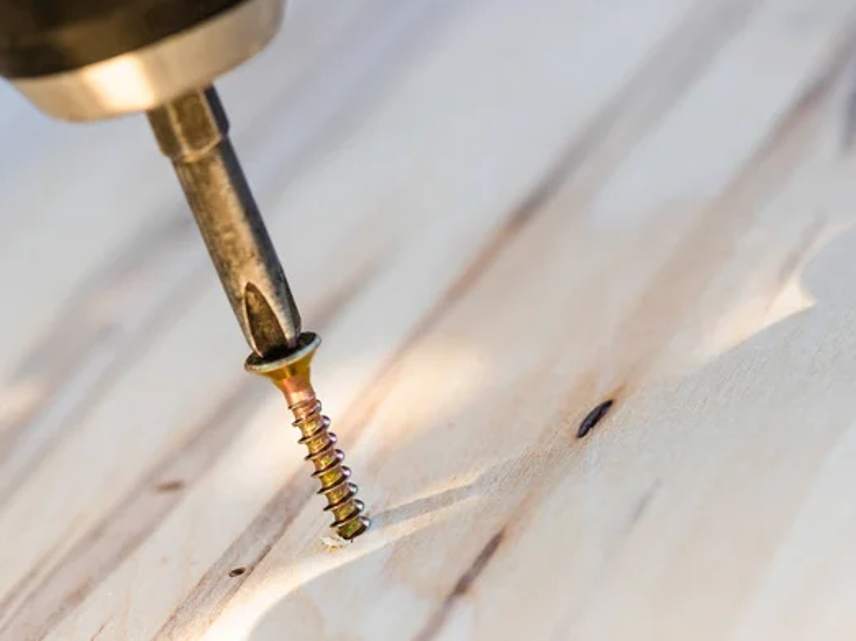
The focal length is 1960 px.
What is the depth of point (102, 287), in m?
0.25
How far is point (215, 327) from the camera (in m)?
0.24
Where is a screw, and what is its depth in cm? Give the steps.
Pixel: (315, 433)
Edge pixels: (286, 356), (356, 536)
Size in pixels = √((356 − 286)² + (536 − 356)²) = 193 px
Physical size ≈ 1.9 cm
Distance from the camera = focal length × physical size / size in pixels = 1960 × 1.9 / 193 = 19.3 cm
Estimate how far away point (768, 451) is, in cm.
19.5
